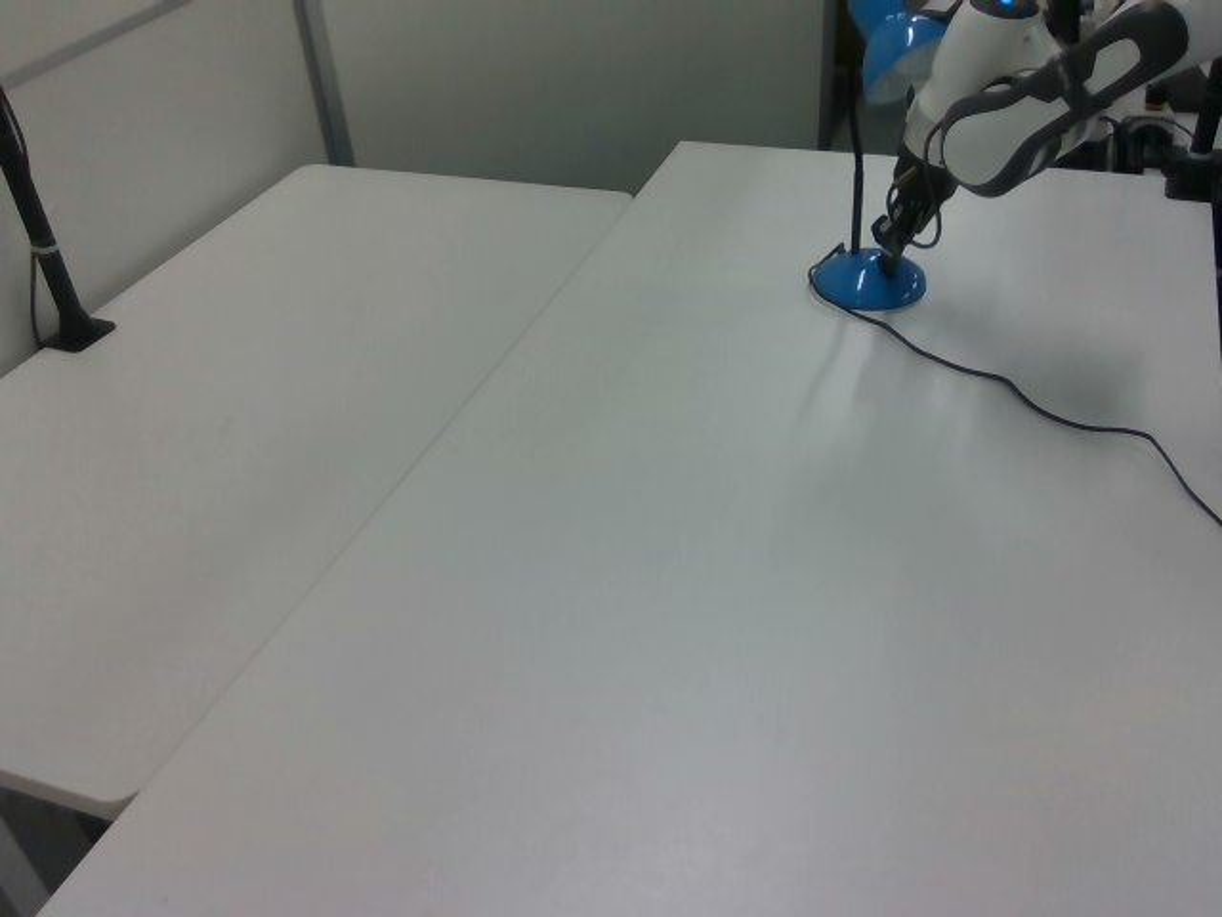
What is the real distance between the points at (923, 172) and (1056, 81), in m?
0.255
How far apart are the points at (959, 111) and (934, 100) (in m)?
0.111
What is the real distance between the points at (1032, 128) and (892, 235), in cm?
27.7
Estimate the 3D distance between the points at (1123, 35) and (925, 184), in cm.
32.5
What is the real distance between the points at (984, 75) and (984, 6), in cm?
6.5
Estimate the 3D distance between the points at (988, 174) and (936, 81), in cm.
15.6
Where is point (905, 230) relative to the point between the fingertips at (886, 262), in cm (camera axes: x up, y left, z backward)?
2.8, -0.7, 6.5
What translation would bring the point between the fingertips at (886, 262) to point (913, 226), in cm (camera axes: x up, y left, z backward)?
2.9, -1.3, 7.9
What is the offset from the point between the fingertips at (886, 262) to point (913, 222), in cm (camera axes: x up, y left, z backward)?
3.3, -1.1, 8.5
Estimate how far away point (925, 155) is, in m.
1.269
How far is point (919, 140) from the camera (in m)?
1.265
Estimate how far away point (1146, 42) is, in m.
0.982
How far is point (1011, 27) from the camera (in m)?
1.139
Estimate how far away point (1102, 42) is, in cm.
100.6
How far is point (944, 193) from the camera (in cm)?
131.2
